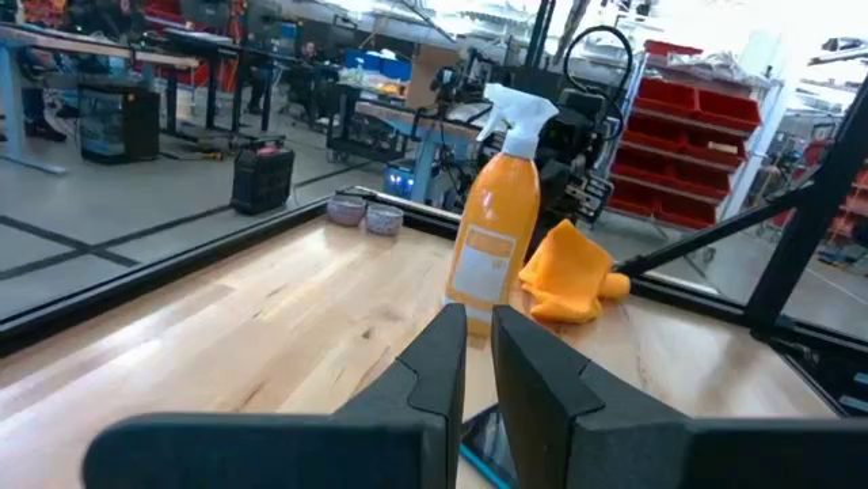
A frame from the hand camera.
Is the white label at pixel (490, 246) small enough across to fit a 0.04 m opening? no
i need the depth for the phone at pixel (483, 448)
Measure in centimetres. approx. 33.8 cm
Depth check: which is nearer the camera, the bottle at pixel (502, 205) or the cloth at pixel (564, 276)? the bottle
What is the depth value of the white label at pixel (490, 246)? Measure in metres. approx. 0.460 m
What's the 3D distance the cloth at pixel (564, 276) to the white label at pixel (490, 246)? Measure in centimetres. approx. 21.1 cm
